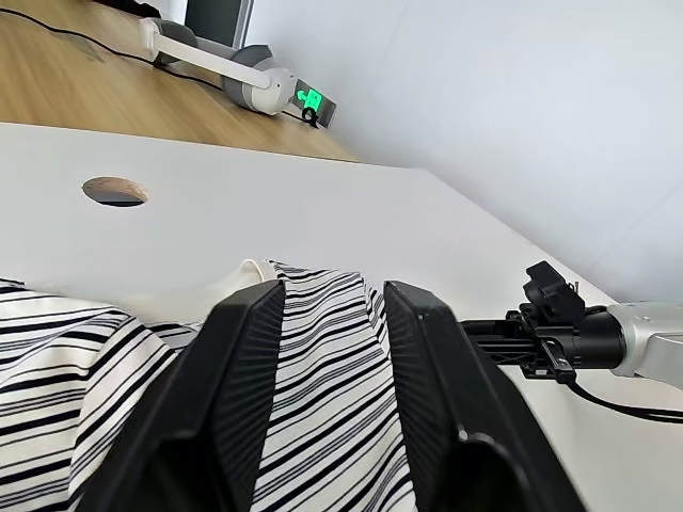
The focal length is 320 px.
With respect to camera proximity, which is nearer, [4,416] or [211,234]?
[4,416]

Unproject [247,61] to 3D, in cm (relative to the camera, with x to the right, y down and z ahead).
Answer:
(-18.9, -41.7, 63.3)

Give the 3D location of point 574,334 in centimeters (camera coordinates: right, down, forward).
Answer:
(19.1, 4.9, 26.7)

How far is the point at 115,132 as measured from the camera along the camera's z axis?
1.232 ft

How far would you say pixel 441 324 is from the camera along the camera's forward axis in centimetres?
6.8

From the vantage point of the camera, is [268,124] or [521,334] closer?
[521,334]

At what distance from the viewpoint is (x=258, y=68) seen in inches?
25.24

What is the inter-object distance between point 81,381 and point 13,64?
0.50 m

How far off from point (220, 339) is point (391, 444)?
17.8 cm

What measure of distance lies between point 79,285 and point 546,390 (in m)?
0.41

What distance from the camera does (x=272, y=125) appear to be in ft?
2.13

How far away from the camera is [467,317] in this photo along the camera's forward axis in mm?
373

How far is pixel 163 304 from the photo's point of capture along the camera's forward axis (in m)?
0.22

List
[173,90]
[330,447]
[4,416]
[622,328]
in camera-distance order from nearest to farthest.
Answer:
[4,416]
[330,447]
[622,328]
[173,90]

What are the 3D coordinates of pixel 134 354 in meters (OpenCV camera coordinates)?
(-0.102, 0.039, 0.158)

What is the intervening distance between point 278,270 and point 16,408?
17.6 centimetres

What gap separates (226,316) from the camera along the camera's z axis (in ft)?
0.23

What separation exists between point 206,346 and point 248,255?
239mm

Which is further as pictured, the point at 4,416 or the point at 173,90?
the point at 173,90

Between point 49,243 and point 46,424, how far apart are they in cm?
13.8

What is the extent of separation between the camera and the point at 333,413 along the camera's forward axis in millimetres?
206

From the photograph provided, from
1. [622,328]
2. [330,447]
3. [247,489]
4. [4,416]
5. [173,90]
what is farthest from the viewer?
[173,90]

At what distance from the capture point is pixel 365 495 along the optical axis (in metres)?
0.18
